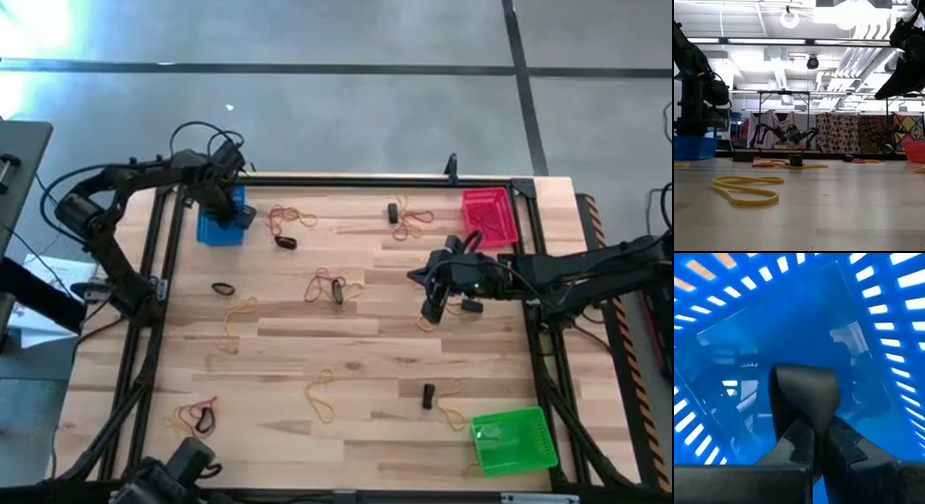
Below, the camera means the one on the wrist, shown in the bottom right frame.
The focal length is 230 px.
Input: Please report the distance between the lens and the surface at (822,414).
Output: 4 inches
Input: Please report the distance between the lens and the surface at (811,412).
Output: 4 inches
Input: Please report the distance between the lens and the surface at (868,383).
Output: 4 inches
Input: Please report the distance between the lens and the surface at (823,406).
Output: 4 inches
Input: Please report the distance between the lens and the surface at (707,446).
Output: 4 inches
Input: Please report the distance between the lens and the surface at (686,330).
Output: 4 inches
